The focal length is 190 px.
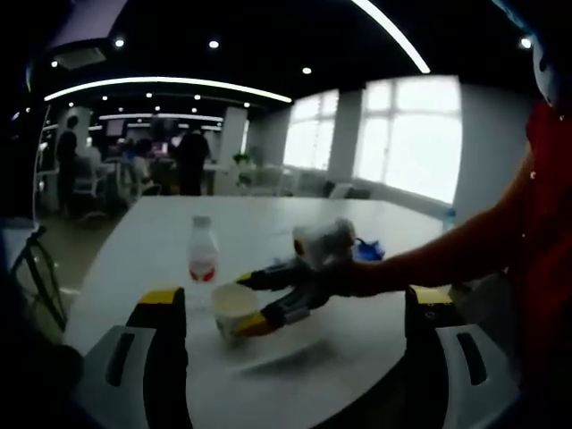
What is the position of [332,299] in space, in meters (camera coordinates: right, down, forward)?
(0.083, 0.195, 0.369)

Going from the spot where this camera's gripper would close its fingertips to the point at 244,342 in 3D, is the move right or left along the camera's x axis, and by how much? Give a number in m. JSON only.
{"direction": "left", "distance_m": 0.073}

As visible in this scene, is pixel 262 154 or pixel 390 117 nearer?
pixel 390 117

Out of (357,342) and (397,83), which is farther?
(397,83)

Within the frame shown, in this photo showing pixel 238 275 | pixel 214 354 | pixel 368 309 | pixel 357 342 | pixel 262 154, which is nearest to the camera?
pixel 214 354

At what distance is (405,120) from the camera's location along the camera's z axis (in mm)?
2158

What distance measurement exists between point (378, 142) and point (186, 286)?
9.883 ft

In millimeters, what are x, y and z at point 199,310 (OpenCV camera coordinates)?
(-169, 183, 276)

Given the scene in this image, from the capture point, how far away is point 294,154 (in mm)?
4558

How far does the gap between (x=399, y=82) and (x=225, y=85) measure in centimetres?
341.3

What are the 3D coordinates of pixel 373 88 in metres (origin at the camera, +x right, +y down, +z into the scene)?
(1.355, -2.042, 2.536)

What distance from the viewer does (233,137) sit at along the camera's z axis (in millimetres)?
5524

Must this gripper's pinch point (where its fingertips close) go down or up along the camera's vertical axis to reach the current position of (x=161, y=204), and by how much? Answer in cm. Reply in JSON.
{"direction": "up", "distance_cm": 7.6}

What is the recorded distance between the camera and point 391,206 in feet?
5.901

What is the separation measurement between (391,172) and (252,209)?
2.289 metres

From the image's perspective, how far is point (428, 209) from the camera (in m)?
1.977

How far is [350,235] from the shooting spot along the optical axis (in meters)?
0.220

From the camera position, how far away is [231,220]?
0.764m

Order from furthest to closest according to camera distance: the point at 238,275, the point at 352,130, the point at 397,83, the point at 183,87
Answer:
the point at 183,87 → the point at 352,130 → the point at 397,83 → the point at 238,275

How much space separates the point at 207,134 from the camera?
5.483 meters

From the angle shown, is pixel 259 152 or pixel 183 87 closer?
pixel 183 87

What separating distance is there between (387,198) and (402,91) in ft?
5.580

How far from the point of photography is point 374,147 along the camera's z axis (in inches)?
105.72

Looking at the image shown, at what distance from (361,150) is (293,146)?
2097 mm

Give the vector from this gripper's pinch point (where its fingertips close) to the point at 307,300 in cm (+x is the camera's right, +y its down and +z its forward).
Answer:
(1.9, 6.0, 8.6)

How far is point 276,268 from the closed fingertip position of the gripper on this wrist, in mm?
170

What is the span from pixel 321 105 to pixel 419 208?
2.927 metres
